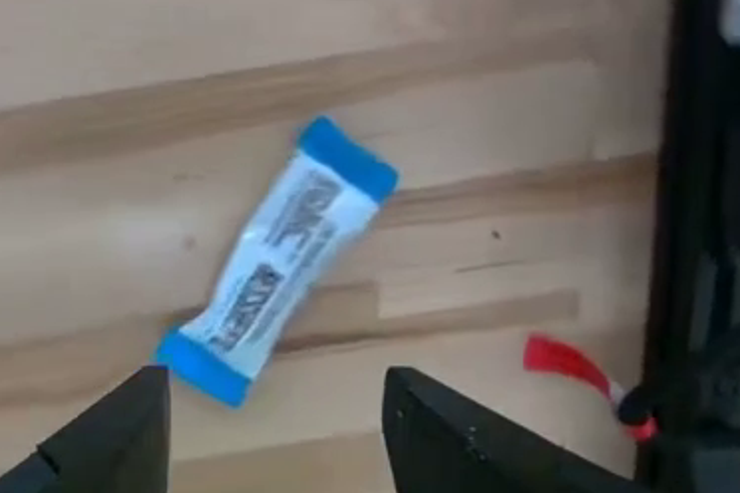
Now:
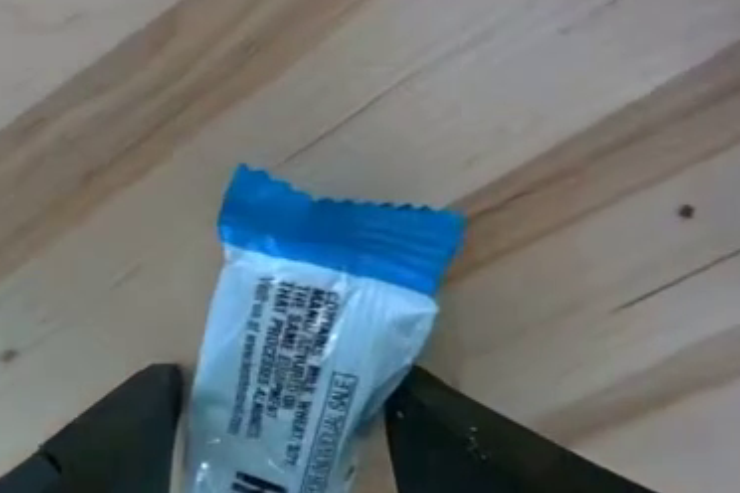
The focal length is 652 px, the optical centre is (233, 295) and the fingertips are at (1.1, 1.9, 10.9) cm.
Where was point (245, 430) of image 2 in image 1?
[273, 241]
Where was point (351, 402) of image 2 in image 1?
[331, 237]
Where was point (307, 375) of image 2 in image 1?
[315, 219]
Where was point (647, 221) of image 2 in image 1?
[479, 232]
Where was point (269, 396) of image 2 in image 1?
[293, 225]
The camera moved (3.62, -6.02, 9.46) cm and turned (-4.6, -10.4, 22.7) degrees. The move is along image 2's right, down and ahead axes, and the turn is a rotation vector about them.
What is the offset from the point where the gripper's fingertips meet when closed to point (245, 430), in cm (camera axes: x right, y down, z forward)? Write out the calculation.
In image 1: (273, 241)
Lens distortion: small
With the camera's turn undone = (273, 241) rotated by (4.6, 10.4, -22.7) degrees = (357, 152)
Shift in y = 152 - 430 = -278 px
Pixels from centre = 152 - 295 = -143 px
Depth = (focal length * move down - pixels from centre * move ahead) / shift = (652 * (-6.02) - (-143) * 9.46) / (-278) = (-3925.04 - (-1352.78)) / (-278) = -2572.26 / (-278) = 9.3 cm
Right of the camera = (x - centre x) * depth / focal length = (245 - 233) * 9.3 / 652 = 0.2 cm
Down from the camera = (y - centre y) * depth / focal length = (430 - 295) * 9.3 / 652 = 1.9 cm
From the fingertips = (right, down, depth) - fingertips = (0.2, 1.9, 9.3) - (1.1, 1.9, 10.9) = (-0.9, 0.0, -1.6) cm
Is that point where the fingertips would close? yes
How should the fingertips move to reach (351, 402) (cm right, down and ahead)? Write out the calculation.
In image 1: (331, 237)
Lens distortion: small
With the camera's turn undone = (331, 237) rotated by (4.6, 10.4, -22.7) degrees = (413, 122)
Shift in y = 122 - 402 = -280 px
Pixels from centre = 122 - 295 = -173 px
Depth = (focal length * move down - pixels from centre * move ahead) / shift = (652 * (-6.02) - (-173) * 9.46) / (-280) = (-3925.04 - (-1636.58)) / (-280) = -2288.46 / (-280) = 8.2 cm
Right of the camera = (x - centre x) * depth / focal length = (351 - 233) * 8.2 / 652 = 1.5 cm
Down from the camera = (y - centre y) * depth / focal length = (402 - 295) * 8.2 / 652 = 1.3 cm
From the fingertips = (right, down, depth) - fingertips = (1.5, 1.3, 8.2) - (1.1, 1.9, 10.9) = (0.4, -0.6, -2.7) cm
Is that point where the fingertips would close? maybe
